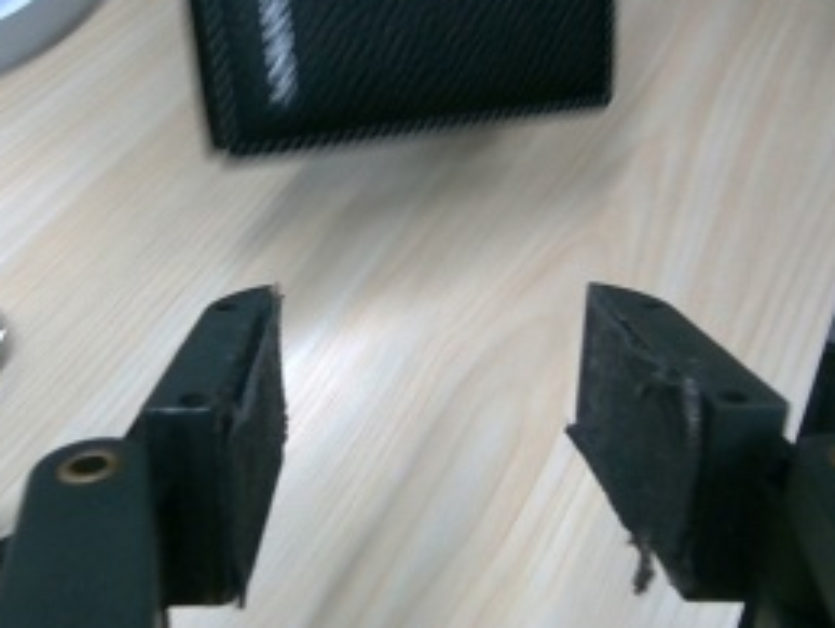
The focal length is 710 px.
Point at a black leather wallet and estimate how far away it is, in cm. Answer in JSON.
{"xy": [399, 14], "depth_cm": 15.2}
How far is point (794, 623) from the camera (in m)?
0.065
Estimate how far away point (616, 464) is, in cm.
9.1
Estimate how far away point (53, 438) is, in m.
0.159
